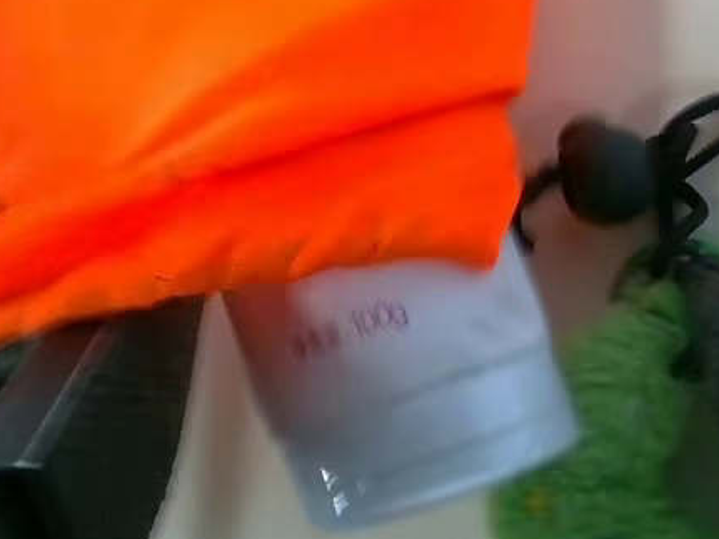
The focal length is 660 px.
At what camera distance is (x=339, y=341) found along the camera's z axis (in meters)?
0.082

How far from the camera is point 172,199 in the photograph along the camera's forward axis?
7.9cm

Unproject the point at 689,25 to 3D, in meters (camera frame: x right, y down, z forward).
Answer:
(0.056, -0.041, 0.107)

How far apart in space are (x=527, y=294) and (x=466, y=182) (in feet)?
0.055

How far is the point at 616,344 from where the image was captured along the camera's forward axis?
9.7 centimetres

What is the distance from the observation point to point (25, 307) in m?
0.076

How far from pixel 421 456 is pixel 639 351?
0.123 feet

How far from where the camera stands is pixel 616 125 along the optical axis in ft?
0.361

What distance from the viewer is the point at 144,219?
7.9 cm

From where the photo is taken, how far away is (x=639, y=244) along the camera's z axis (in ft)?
0.350

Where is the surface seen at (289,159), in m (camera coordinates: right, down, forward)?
(-0.008, -0.014, 0.081)

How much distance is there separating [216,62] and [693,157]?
75 mm

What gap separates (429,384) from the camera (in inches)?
3.20

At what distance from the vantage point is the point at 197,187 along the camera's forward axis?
79 mm

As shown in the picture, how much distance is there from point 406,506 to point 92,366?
1.65 inches

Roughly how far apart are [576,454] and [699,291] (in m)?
0.029

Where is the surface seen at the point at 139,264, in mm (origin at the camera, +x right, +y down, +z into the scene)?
(-25, -1, 76)
